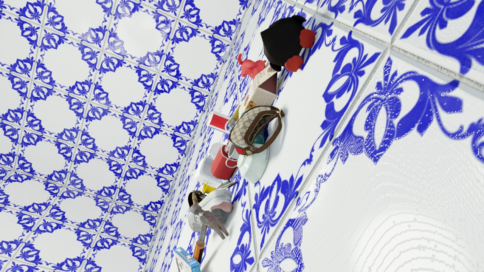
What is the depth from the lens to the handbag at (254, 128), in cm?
94.2
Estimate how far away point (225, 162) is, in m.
1.215
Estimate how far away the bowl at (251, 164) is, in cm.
97.6
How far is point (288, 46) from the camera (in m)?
0.925
